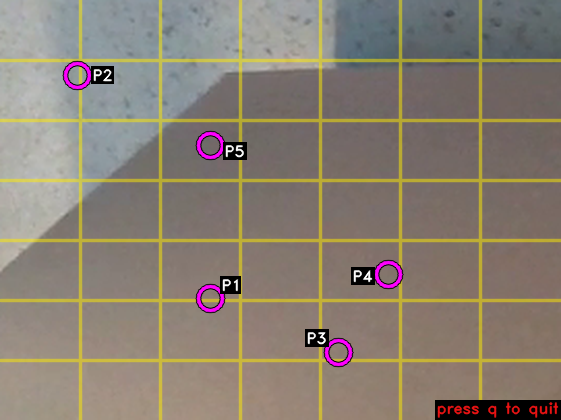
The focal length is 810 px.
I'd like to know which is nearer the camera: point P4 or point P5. point P4
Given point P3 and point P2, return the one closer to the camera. point P3
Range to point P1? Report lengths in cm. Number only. 14.1
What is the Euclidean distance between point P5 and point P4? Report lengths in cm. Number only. 7.6
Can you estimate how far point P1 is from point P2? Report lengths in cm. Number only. 29.6
